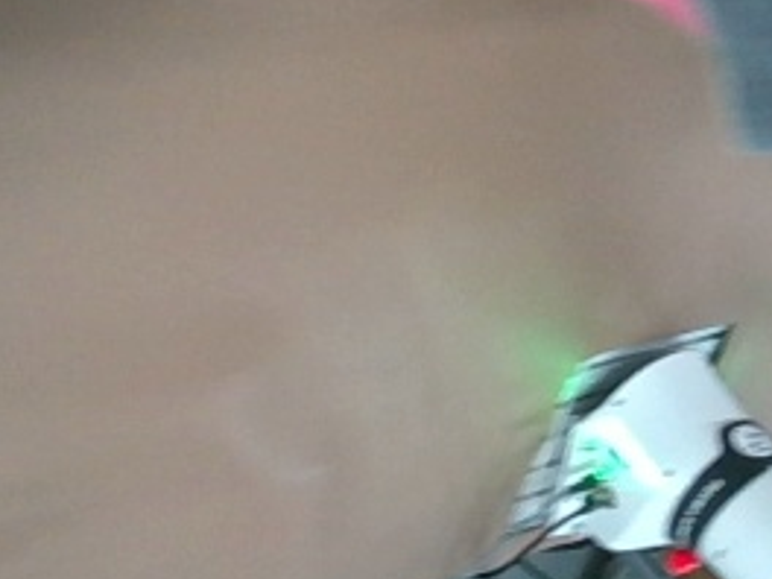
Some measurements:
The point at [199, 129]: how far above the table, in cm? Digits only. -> 0.0
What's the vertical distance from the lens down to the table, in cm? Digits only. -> 48.4
